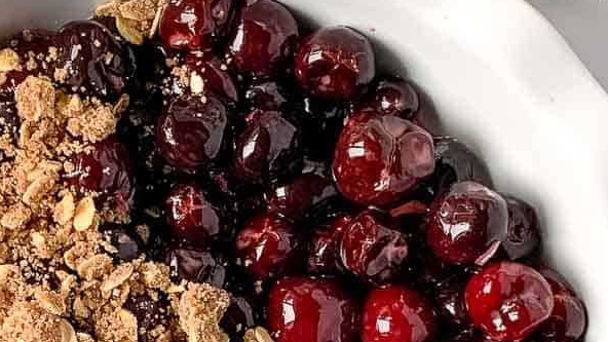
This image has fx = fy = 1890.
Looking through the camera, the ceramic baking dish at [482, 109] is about 47 cm away.
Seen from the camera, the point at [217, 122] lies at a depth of 46 cm.
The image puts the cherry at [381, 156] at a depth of 45 cm.
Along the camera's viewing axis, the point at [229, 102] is 46 cm out.
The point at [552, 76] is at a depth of 46 cm.
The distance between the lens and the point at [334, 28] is 46 cm.
